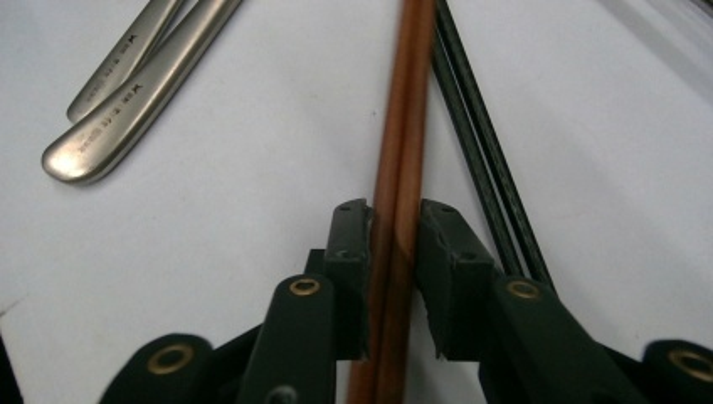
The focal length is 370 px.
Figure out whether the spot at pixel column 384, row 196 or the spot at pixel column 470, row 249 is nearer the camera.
The spot at pixel column 470, row 249
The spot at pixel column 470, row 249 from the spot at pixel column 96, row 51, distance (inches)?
5.9 inches
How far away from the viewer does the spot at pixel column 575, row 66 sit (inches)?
5.2 inches
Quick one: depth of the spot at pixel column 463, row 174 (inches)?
4.7 inches
